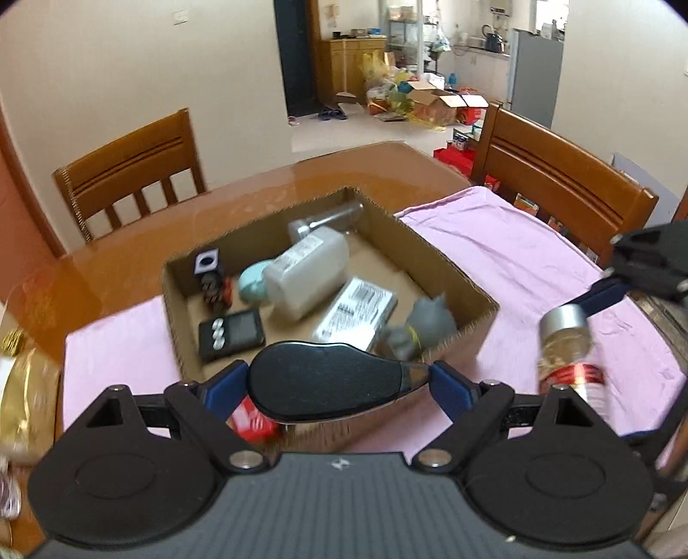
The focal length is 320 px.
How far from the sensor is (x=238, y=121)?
5.809 feet

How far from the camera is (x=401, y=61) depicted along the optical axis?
3.317 metres

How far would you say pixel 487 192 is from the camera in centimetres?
49.9

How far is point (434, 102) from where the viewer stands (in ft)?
8.613

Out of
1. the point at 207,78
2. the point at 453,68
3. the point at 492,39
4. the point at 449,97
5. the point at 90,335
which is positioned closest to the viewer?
the point at 90,335

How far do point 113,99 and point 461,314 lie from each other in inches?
80.74

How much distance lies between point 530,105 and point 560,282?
2.017 m

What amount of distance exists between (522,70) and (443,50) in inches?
98.96

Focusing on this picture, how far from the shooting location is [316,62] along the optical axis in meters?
3.189

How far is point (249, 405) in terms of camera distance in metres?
0.232

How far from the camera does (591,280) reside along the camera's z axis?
35.0 centimetres

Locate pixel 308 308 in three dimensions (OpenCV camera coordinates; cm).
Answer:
(-3.2, 1.9, 31.8)

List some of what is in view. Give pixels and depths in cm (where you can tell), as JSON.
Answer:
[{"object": "toy block", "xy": [208, 267], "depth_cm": 31.7}, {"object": "white jug", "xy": [305, 271], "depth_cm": 29.7}, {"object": "open cardboard box", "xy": [451, 275], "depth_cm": 28.4}, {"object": "barcode packet", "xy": [356, 313], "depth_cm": 30.7}, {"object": "glossy black teardrop-shaped case", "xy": [318, 380], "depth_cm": 12.9}, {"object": "gold packet", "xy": [21, 387]}]

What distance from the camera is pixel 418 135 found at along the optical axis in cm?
266.3

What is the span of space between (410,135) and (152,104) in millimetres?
2165

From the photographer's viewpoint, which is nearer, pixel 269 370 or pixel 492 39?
pixel 269 370

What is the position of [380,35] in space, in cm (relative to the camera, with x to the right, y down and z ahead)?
(49.0, -309.8, 297.7)

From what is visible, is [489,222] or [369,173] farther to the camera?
[369,173]
